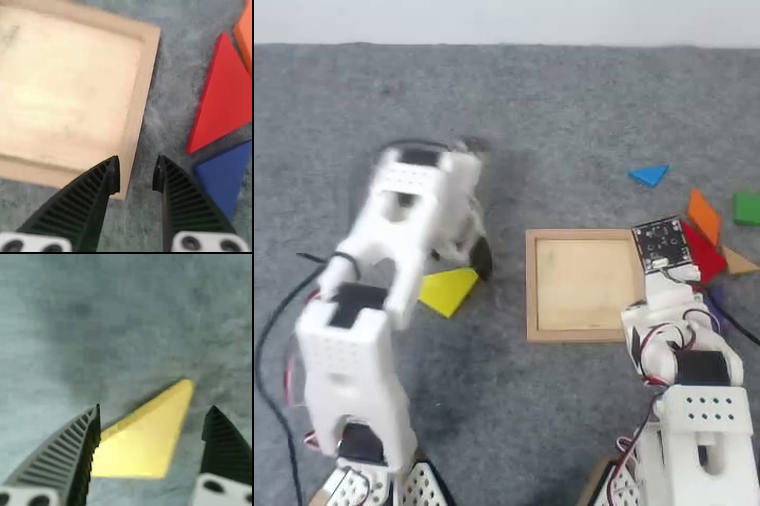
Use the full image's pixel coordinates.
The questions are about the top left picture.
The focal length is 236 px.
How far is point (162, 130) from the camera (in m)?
0.169
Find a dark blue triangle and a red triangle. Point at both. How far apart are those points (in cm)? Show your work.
Dark blue triangle: pixel (223, 173), depth: about 16.3 cm
Red triangle: pixel (225, 100), depth: about 17.0 cm
Gap in the image plane: about 5.1 cm
Depth gap = 17.0 - 16.3 = 0.7 cm
Total distance = sqrt(gap in the image plane^2 + depth gap^2) = sqrt(5.1^2 + 0.7^2) = 5.1 cm
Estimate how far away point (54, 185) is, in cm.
14.8
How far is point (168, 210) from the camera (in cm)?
8.9
